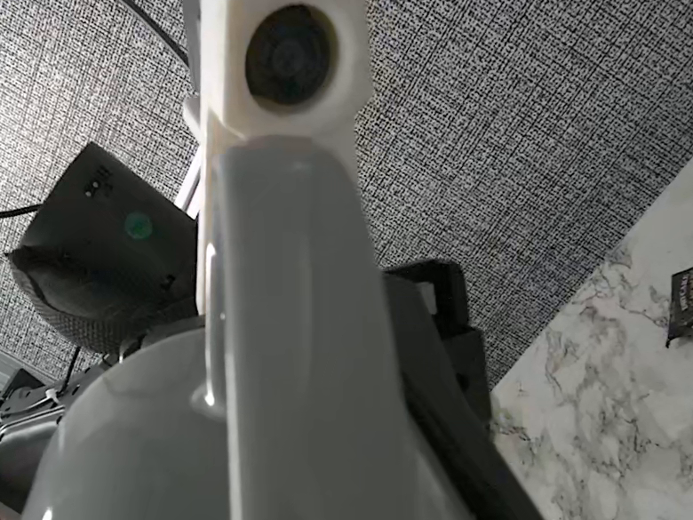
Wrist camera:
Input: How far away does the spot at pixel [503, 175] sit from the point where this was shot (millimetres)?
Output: That's 677 millimetres.
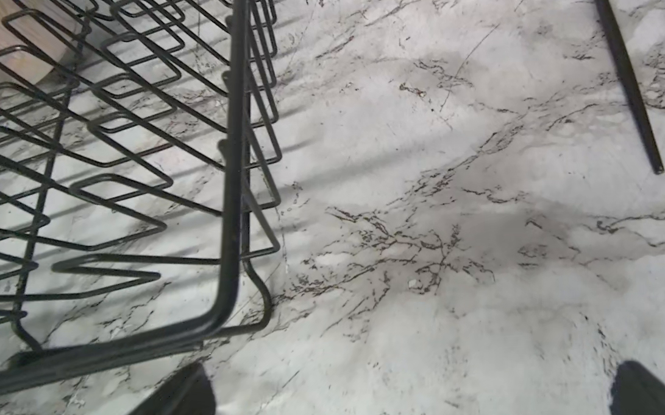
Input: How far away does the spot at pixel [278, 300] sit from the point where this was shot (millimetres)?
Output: That's 243 millimetres.
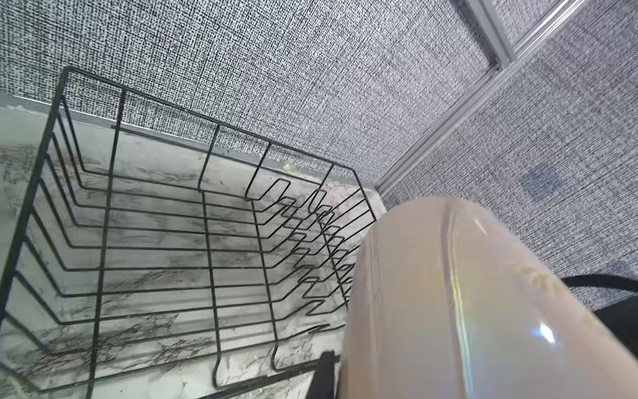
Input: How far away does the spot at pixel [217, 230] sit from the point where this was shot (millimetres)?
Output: That's 422 millimetres.
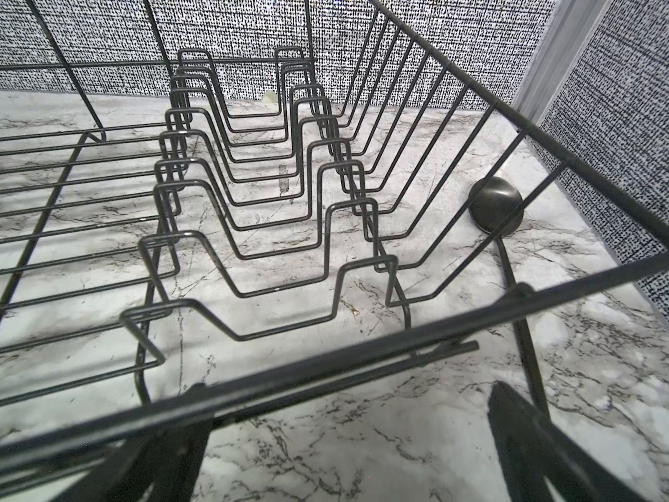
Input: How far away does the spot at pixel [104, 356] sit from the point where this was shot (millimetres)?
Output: That's 175 millimetres.
